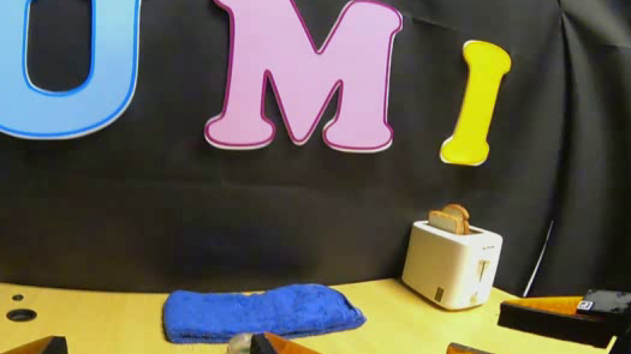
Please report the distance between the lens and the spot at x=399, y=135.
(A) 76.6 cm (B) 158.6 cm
(A)
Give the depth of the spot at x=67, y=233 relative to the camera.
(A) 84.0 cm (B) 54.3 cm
(B)
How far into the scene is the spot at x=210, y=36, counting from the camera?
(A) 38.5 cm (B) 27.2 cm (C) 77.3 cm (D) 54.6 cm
(D)
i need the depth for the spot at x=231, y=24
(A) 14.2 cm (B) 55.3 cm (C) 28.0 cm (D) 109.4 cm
(B)
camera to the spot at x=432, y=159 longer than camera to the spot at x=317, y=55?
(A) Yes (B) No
(A)
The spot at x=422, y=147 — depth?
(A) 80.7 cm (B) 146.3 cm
(A)
